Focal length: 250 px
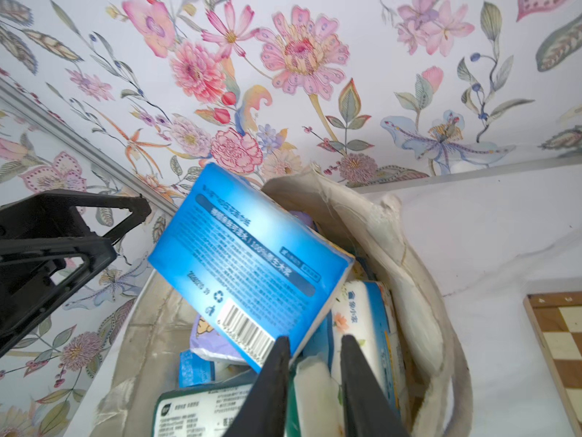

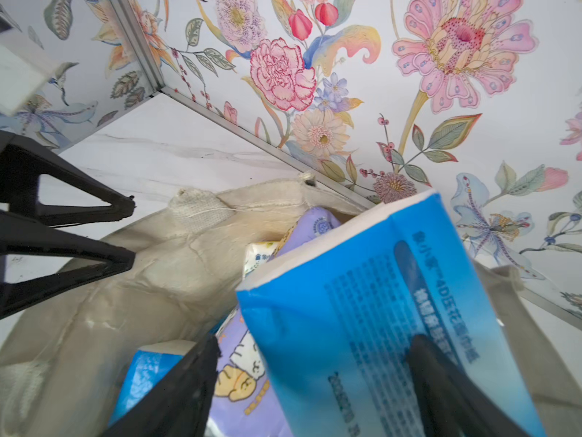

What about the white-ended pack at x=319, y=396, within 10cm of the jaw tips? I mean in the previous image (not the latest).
yes

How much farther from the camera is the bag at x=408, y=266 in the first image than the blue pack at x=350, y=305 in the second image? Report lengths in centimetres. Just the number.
8.1

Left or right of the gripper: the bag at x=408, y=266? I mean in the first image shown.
right

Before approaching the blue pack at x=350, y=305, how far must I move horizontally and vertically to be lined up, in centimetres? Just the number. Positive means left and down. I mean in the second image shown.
(-1.2, -2.1)

